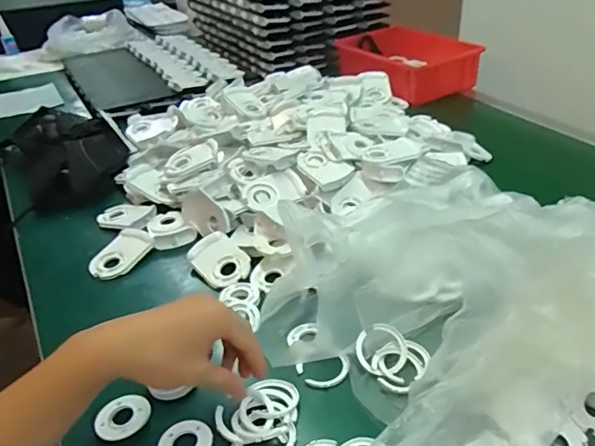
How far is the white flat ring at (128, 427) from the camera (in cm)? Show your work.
Endpoints: (95, 434), (149, 401)
Real size ≈ 5.6 cm
Size in the image = √((149 - 95)² + (434 - 401)²) = 63 px
Focal length ≈ 510 px
Depth = focal length · real size / size in the image = 510 · 5.6 / 63 = 45.3 cm
